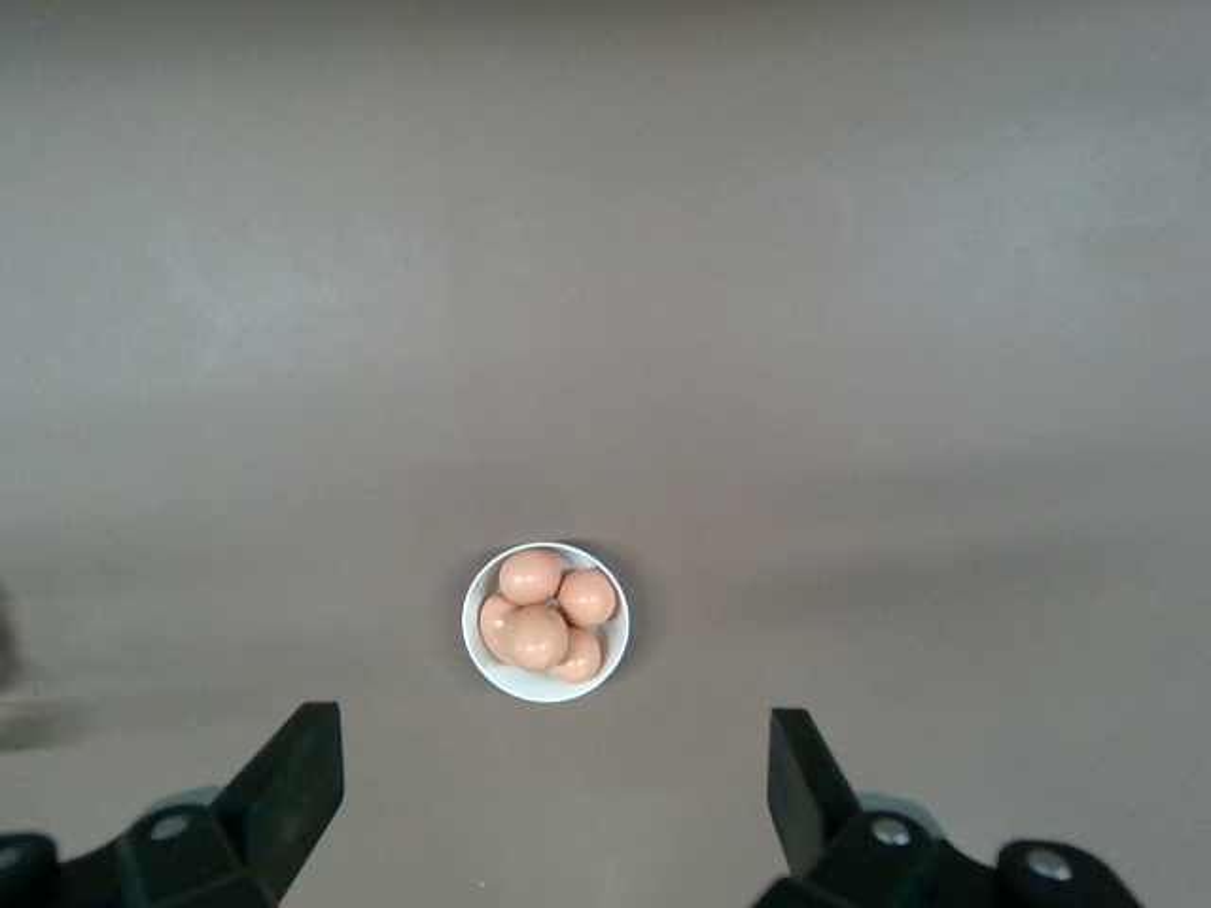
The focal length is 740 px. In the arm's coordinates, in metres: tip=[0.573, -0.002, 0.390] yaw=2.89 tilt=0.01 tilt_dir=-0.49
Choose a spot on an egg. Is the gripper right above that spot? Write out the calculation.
Egg: pixel (536, 634)
Going straight down, the gripper lands at: (595, 477)
Error right in the image ≈ -0.039 m
Error up in the image ≈ -0.094 m
Image right, in the arm's axes = (cos(yaw), sin(yaw)) = (cos(2.89), sin(2.89)) = (-0.969, 0.249)
Image up, in the arm's axes = (-sin(yaw), cos(yaw)) = (-0.249, -0.969)
Move = error right × image right + error up × image up = -0.039 × (-0.969, 0.249) + (-0.094) × (-0.249, -0.969) = (0.061, 0.081) m
New position = tip + move = (0.573, -0.002) + (0.061, 0.081) = (0.634, 0.079) m
Distance to move = √(0.061² + 0.081²) = 0.101 m
Lined up (within 0.02 m)? 0.101 ≥ 0.02, so no
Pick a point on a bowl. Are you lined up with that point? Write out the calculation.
Bowl: pixel (526, 685)
Going straight down, the gripper lands at: (595, 477)
Error right in the image ≈ -0.051 m
Error up in the image ≈ -0.147 m
Image right, in the arm's axes = (cos(yaw), sin(yaw)) = (cos(2.89), sin(2.89)) = (-0.969, 0.249)
Image up, in the arm's axes = (-sin(yaw), cos(yaw)) = (-0.249, -0.969)
Move = error right × image right + error up × image up = -0.051 × (-0.969, 0.249) + (-0.147) × (-0.249, -0.969) = (0.086, 0.130) m
New position = tip + move = (0.573, -0.002) + (0.086, 0.130) = (0.659, 0.128) m
Distance to move = √(0.086² + 0.130²) = 0.156 m
Lined up (within 0.02 m)? 0.156 ≥ 0.02, so no
